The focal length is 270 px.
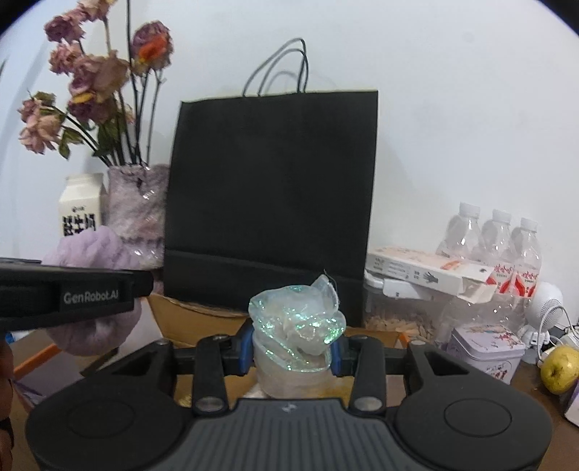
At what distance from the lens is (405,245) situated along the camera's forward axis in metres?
0.379

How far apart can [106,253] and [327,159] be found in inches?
8.54

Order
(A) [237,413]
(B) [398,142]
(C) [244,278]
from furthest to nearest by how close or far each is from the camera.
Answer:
(B) [398,142] → (C) [244,278] → (A) [237,413]

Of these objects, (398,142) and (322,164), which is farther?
(398,142)

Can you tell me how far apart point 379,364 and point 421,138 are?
37.3 cm

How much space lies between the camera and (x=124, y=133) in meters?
0.304

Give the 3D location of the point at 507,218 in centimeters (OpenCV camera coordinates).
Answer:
(32.5, -6.4, 30.3)

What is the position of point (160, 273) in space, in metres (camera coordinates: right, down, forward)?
(-0.188, 0.017, 0.358)

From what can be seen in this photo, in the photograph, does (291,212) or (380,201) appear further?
(380,201)

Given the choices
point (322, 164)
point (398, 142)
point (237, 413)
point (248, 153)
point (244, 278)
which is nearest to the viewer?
point (237, 413)

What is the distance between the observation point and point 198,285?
328 mm

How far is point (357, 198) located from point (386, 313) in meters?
0.142

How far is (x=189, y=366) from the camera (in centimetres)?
9.0

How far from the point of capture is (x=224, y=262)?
1.030 ft

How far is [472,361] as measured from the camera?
25.3cm

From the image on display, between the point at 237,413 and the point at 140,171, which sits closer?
the point at 237,413

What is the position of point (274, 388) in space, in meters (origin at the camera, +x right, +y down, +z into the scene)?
(-0.008, 0.059, 0.115)

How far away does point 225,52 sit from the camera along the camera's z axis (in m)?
0.354

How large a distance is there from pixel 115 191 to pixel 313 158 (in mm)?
271

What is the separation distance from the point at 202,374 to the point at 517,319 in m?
0.465

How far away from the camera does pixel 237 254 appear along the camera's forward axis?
1.020 feet

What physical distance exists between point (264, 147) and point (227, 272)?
0.151 meters

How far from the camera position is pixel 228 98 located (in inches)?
10.92
